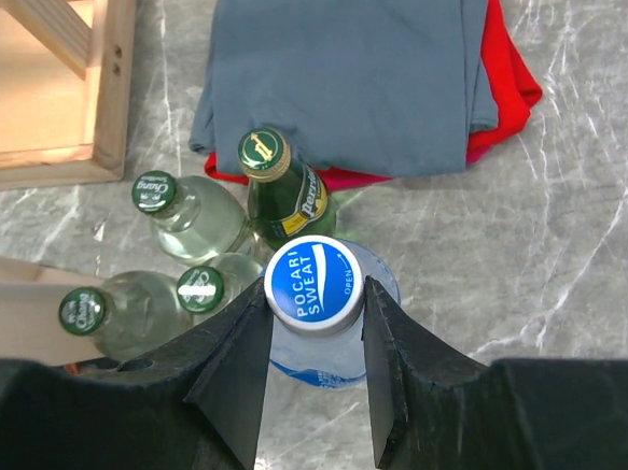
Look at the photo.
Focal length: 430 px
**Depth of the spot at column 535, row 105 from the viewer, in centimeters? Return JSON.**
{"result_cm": 41.5}

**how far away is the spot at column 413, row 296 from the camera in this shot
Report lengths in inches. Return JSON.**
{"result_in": 15.2}

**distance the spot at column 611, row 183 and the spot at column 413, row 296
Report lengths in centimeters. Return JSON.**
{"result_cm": 22.1}

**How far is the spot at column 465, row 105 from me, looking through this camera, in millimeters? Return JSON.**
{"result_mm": 364}

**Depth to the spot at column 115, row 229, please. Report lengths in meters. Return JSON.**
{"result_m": 0.430}

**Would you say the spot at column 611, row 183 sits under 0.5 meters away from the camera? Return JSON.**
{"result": true}

